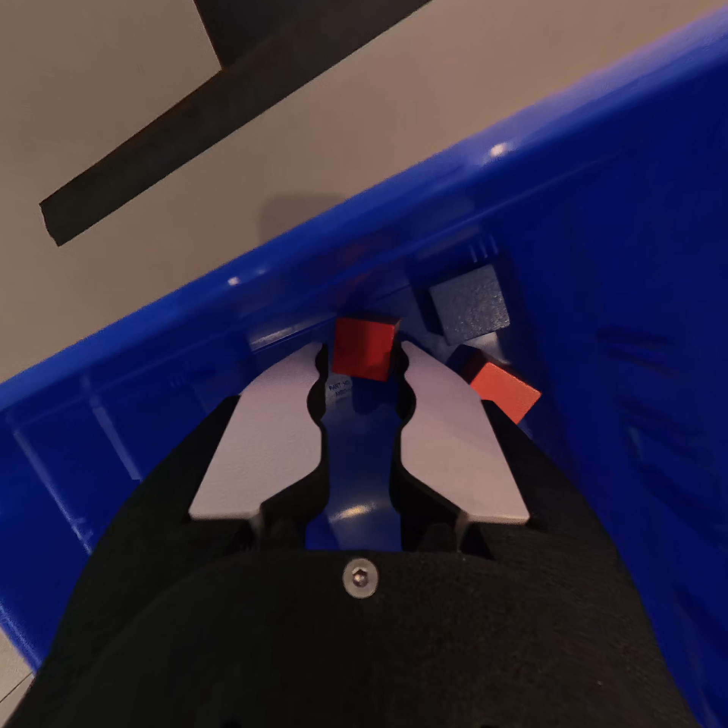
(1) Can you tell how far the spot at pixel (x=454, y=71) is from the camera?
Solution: 0.124 m.
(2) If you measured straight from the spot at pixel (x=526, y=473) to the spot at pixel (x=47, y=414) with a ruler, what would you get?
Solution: 0.156 m.
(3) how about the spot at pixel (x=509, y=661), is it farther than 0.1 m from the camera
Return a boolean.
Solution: False
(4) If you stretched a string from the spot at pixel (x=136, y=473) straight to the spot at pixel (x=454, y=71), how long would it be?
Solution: 0.221 m.
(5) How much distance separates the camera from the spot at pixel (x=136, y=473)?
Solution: 0.140 m.
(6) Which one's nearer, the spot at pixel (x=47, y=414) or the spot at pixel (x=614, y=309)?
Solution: The spot at pixel (x=614, y=309).
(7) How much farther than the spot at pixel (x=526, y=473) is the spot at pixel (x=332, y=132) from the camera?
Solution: 0.067 m.
